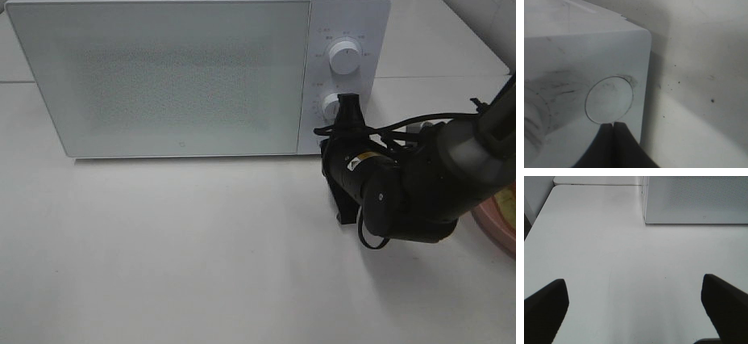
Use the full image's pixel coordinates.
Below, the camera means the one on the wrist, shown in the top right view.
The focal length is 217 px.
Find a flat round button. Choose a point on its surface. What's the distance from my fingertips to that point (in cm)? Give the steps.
Where the fingertips would meet: pixel (612, 139), depth ≈ 12.0 cm
Flat round button: pixel (608, 99), depth ≈ 14.1 cm
Forward = object depth - fingertip depth = 14.1 - 12.0 = 2.1 cm
Right of the fingertips ≈ -0.2 cm
Down from the fingertips ≈ -2.1 cm
Distance = sqrt(forward^2 + right^2 + down^2) = sqrt(2.1^2 + (-0.2)^2 + (-2.1)^2) = 3.0 cm
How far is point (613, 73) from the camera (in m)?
0.136
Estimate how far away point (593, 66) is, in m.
0.127
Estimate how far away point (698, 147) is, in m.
0.138
